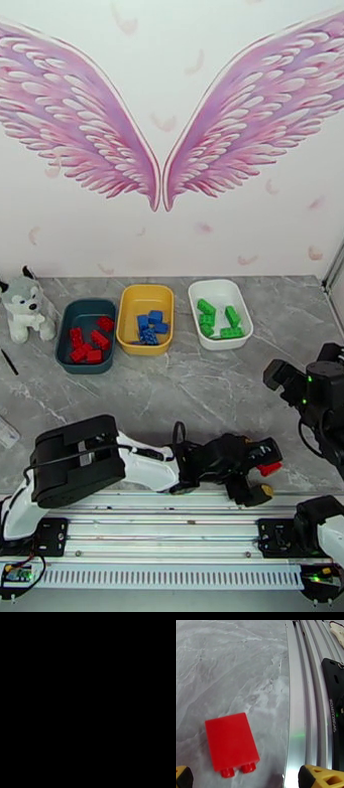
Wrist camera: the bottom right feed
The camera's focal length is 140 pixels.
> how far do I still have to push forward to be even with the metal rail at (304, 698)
about 9.7 cm
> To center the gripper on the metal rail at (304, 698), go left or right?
right
